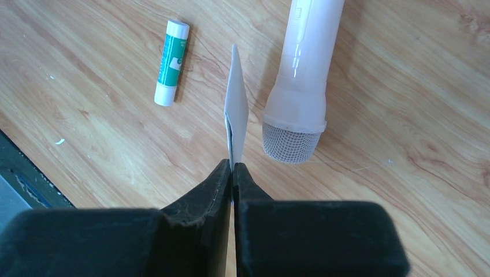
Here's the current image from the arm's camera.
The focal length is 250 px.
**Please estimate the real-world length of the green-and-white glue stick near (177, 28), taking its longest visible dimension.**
8.2 centimetres

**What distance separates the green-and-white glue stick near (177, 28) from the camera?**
22.1 centimetres

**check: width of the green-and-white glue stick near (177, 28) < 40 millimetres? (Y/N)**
Y

